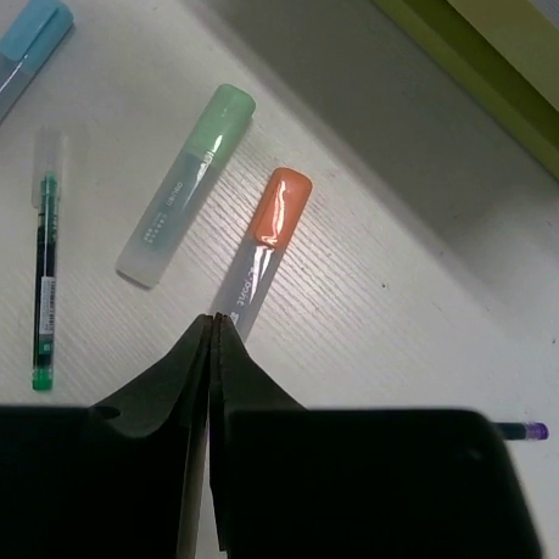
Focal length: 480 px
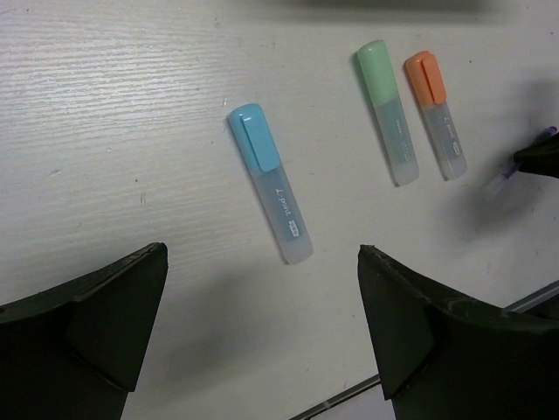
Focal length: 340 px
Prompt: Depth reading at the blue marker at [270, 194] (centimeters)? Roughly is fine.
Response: About 24 centimeters.

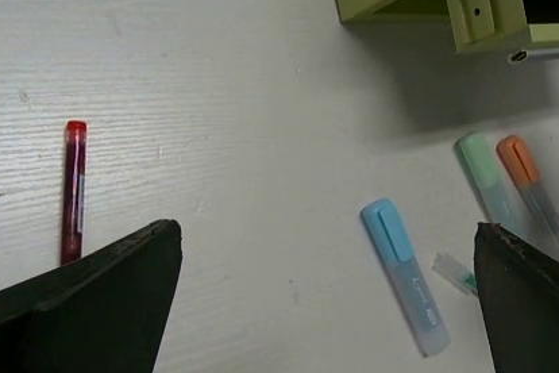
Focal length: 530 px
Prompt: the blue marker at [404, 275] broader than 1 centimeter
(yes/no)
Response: Yes.

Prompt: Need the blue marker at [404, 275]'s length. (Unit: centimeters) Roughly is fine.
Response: About 12 centimeters.

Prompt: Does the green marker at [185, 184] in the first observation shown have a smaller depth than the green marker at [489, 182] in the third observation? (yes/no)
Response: Yes.

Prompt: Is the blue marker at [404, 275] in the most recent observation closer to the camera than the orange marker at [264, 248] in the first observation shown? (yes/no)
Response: No.

